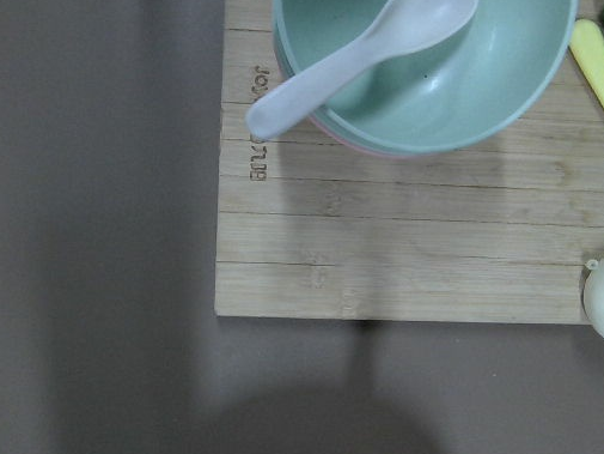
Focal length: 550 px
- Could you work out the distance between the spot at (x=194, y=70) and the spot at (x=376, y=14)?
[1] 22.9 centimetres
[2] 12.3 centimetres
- [2] 12.3 centimetres
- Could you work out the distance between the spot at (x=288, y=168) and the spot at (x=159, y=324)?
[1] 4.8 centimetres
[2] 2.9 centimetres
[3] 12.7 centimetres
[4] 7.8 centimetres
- [3] 12.7 centimetres
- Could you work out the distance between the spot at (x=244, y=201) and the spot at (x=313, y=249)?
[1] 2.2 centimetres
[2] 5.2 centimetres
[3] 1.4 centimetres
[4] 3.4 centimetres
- [2] 5.2 centimetres
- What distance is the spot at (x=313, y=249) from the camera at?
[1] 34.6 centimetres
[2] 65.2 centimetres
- [1] 34.6 centimetres
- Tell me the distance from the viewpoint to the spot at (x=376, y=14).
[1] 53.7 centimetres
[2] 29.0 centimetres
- [2] 29.0 centimetres
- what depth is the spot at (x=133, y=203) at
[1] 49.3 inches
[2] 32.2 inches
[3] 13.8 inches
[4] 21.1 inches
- [3] 13.8 inches
